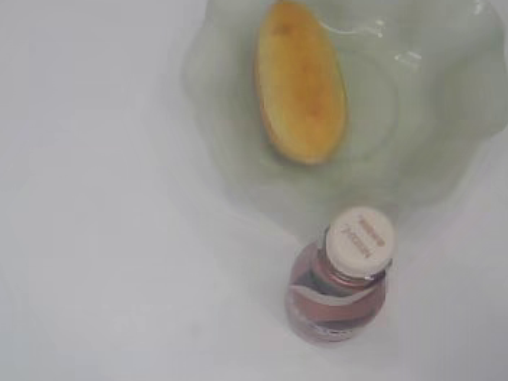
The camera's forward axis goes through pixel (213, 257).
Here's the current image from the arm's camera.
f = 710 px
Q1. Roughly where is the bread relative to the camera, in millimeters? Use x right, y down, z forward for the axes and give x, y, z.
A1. 55, -117, 467

